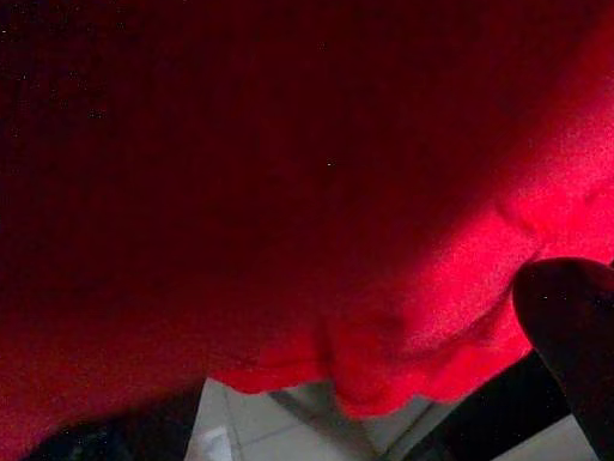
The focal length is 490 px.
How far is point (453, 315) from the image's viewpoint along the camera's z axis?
0.096 m

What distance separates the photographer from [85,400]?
74 mm

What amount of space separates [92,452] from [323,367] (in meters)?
0.039

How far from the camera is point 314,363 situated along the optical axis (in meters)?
0.091

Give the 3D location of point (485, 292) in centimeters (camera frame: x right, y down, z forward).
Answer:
(3.6, 1.3, 9.6)

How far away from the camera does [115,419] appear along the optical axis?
65 millimetres

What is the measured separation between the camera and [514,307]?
0.091 meters

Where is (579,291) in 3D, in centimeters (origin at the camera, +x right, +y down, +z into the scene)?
(4.8, 1.1, 8.1)

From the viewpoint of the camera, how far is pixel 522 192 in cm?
8.5

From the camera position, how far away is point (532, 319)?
0.288ft

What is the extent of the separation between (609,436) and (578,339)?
1.6 centimetres

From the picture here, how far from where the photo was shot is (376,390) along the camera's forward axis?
0.098 metres

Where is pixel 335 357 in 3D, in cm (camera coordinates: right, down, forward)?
(0.6, 2.7, 10.1)

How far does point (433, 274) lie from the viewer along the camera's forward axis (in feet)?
0.293
